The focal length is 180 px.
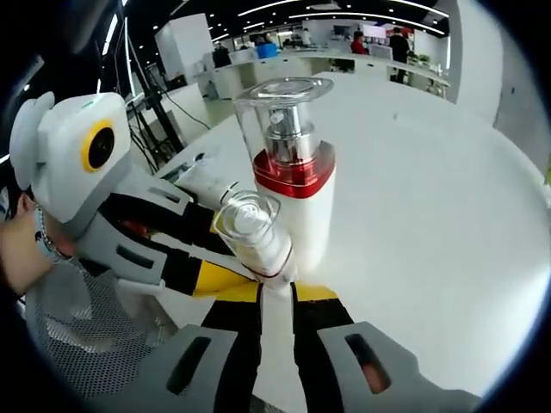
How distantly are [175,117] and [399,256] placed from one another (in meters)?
2.00

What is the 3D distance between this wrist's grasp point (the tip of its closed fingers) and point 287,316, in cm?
5.8

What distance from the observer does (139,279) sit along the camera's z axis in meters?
0.07

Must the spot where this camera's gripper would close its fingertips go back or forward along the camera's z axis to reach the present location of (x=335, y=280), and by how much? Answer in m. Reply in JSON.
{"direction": "forward", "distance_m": 0.038}

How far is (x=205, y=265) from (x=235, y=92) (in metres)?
3.62

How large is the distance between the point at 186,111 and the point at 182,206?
1946 millimetres

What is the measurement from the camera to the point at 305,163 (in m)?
0.08

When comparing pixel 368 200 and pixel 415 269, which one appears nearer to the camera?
pixel 415 269

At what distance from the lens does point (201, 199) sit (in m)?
0.27

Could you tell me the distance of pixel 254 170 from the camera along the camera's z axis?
95mm

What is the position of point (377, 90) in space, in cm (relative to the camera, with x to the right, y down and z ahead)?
(39.2, -44.2, 53.1)

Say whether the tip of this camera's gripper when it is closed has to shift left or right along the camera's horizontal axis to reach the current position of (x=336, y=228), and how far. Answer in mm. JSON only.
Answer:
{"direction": "right", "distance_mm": 58}

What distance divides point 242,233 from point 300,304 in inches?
1.80

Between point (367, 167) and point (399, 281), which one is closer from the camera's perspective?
point (399, 281)

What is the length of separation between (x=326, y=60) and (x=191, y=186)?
10.803 feet

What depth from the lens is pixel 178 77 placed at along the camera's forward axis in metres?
2.80

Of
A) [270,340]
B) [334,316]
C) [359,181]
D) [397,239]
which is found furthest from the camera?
[359,181]

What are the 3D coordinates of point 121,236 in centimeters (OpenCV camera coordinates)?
(-9.6, 2.0, 8.1)

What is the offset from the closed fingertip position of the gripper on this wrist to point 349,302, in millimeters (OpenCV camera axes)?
(59, 41, 20)

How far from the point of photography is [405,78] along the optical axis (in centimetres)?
245.3

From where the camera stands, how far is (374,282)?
15.4 cm

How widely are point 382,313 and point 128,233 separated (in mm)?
221

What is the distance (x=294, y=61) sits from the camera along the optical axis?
1918mm

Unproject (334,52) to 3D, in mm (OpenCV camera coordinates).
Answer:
(887, -2334, 1990)

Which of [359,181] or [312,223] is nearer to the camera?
[312,223]

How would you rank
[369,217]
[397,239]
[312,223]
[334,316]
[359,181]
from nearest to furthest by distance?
[334,316] < [312,223] < [397,239] < [369,217] < [359,181]

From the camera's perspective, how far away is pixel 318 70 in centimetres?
229.6
